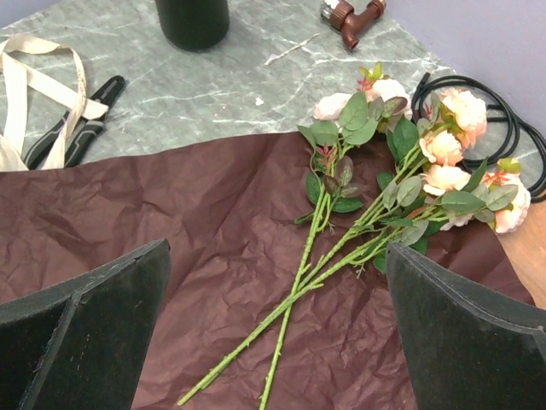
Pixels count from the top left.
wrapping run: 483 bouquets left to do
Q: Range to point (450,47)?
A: around 53.3 cm
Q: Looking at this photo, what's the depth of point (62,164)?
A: around 44.2 cm
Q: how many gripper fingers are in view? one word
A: Two
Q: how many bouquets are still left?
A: 483 bouquets
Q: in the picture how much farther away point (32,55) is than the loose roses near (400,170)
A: around 8.7 cm
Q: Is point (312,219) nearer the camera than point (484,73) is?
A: yes
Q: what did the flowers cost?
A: Can't tell from the photo
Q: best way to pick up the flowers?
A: Grip the stems gently, avoid the petals
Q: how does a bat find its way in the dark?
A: Most bats use echolocation, making calls and listening for the echoes.
